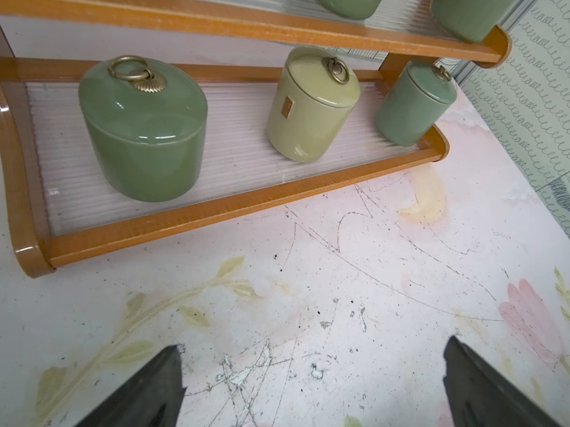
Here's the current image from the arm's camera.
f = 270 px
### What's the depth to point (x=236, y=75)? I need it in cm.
Estimated at 34.3 cm.

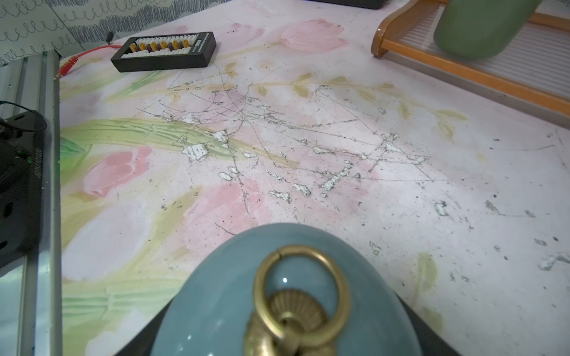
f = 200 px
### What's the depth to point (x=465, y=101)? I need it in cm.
Estimated at 21.9 cm.

